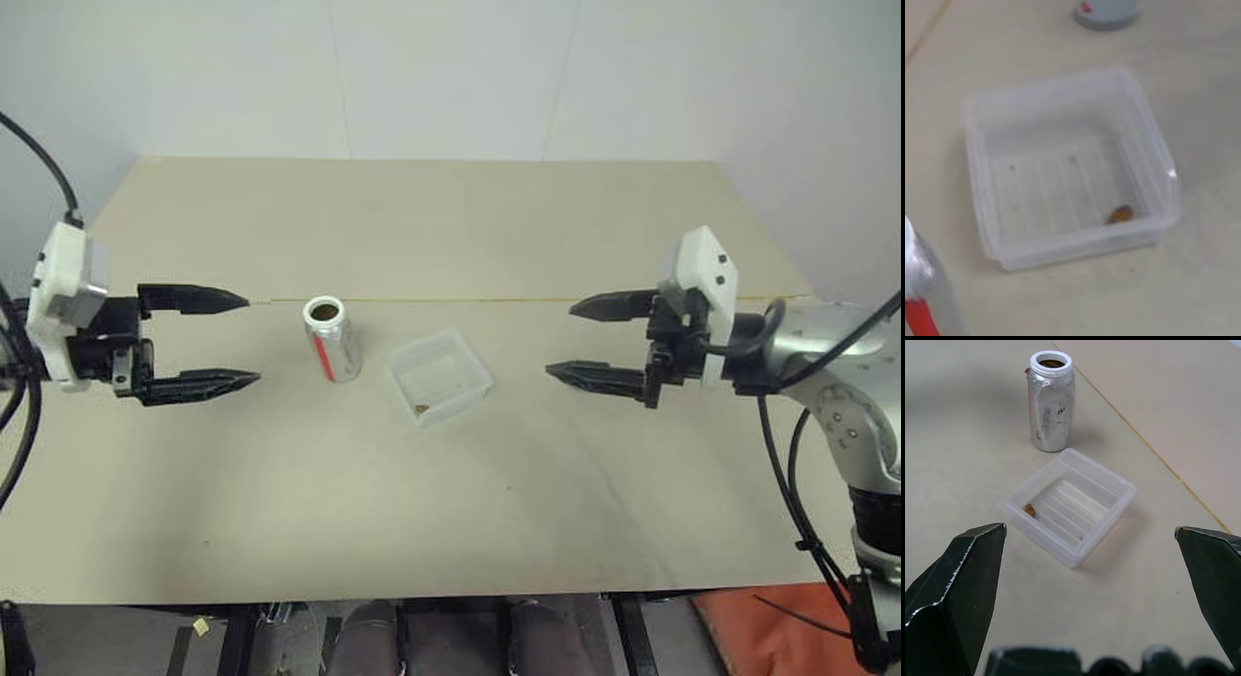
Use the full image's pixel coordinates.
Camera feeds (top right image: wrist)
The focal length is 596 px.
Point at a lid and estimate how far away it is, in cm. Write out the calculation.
Pixel: (1105, 8)
Opposite edges: (1073, 13), (1137, 6)
Apparent size = √((1137 - 1073)² + (13 - 6)²) = 64 px
True size ≈ 4.7 cm
Depth = focal length × true size / apparent size = 596 × 4.7 / 64 = 43.8 cm
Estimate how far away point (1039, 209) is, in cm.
31.4
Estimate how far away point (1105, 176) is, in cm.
32.4
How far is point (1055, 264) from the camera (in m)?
0.292
